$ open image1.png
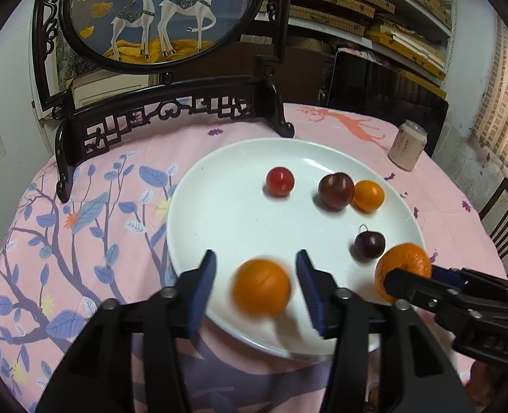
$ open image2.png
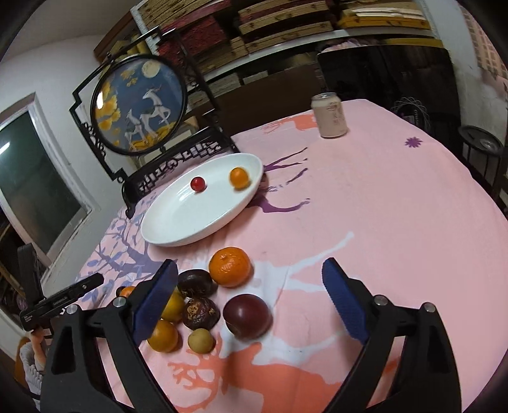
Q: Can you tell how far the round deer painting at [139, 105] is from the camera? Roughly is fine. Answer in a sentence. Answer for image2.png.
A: I'd say 43 centimeters.
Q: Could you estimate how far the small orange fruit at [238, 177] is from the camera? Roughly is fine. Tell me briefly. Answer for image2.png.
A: Approximately 33 centimeters.
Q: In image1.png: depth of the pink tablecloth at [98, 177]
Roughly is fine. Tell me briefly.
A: Depth: 22 centimeters.
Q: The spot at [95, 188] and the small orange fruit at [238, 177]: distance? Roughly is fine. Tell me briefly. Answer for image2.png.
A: Around 135 centimeters, point to point.
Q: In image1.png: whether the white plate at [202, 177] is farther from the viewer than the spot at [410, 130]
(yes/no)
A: no
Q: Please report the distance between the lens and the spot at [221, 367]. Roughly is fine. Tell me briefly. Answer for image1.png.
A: Depth: 11 centimeters.
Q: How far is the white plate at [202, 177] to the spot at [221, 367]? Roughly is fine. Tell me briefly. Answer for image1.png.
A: Just about 17 centimeters.
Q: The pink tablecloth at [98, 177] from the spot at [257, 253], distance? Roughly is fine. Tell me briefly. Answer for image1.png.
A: roughly 24 centimeters
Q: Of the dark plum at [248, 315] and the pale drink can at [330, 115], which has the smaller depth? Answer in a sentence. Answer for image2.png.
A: The dark plum is nearer.
